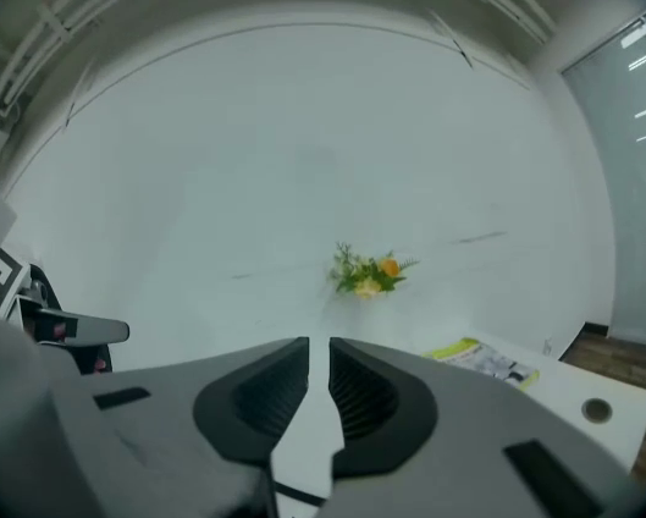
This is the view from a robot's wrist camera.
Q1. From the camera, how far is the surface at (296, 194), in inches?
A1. 19.3

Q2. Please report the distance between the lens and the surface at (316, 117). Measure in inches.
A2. 19.3

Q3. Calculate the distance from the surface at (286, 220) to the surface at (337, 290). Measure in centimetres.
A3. 23.8

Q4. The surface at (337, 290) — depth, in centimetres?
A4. 50.5

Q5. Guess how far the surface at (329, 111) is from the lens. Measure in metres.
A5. 0.493

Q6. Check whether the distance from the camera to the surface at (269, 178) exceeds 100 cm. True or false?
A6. false

